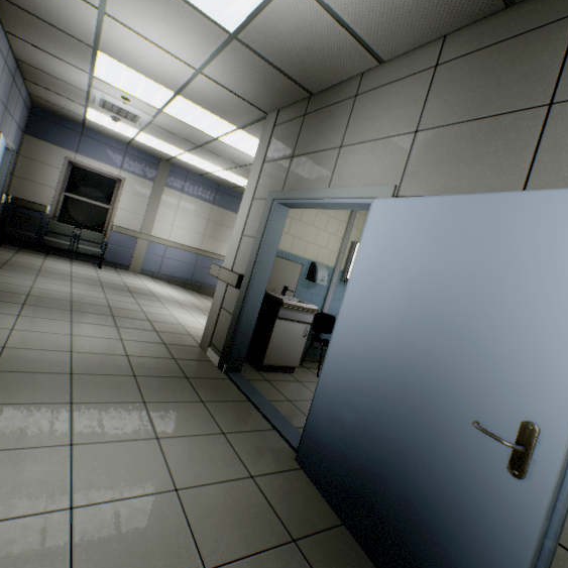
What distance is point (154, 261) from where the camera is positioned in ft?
31.9

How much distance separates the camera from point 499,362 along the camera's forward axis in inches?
54.6

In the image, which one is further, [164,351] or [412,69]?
[164,351]

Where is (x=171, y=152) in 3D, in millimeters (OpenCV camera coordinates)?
(-2802, -3287, 8136)

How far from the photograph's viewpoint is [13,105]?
19.5 feet

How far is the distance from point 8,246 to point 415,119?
9116 mm

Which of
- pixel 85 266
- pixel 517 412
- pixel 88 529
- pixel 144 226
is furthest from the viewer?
pixel 144 226

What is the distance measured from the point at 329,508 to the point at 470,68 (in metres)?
2.97

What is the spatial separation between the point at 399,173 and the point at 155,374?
113 inches

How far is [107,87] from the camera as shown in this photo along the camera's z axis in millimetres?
5138

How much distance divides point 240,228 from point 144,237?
618 cm

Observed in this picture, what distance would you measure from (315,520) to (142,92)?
5.70 meters

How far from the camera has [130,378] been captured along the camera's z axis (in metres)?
3.06

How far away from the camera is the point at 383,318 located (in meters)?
2.00

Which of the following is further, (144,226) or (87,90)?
(144,226)

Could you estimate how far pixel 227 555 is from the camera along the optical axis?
5.19 ft

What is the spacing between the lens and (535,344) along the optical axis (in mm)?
1286

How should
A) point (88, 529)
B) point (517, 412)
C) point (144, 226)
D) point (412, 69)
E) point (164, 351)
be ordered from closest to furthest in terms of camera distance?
point (517, 412)
point (88, 529)
point (412, 69)
point (164, 351)
point (144, 226)

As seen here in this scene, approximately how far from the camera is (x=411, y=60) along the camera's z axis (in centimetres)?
244

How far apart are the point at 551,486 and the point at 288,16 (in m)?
3.30

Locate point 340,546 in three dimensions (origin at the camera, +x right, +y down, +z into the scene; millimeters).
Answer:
(317, 1448, 1807)

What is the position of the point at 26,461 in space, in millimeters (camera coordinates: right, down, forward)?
(-1369, 947, 1818)

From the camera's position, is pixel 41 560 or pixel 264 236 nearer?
pixel 41 560
